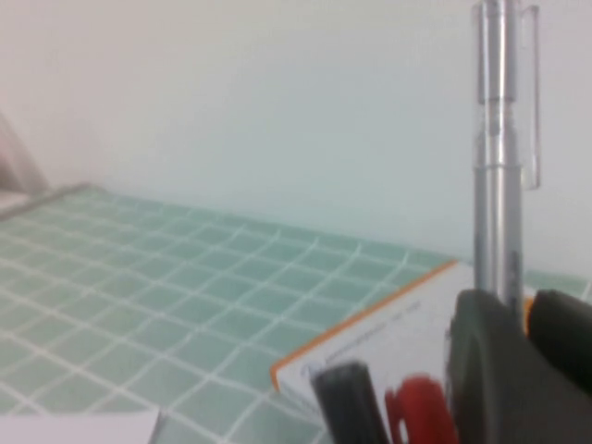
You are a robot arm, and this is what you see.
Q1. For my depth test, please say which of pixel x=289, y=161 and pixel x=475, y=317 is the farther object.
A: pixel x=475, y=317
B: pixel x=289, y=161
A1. B

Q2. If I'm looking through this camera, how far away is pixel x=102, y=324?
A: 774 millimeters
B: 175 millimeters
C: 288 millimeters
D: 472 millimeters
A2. D

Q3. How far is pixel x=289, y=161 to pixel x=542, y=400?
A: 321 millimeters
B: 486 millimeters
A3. B

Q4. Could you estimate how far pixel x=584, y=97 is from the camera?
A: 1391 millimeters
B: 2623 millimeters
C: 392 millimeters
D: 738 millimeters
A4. C

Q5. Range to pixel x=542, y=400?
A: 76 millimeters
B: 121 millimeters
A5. A

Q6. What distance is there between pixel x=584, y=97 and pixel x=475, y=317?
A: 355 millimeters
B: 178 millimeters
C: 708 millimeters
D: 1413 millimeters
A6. A

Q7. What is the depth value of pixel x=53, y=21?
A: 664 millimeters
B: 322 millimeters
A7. A

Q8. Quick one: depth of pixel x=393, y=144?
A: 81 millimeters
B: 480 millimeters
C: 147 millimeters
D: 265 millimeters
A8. B

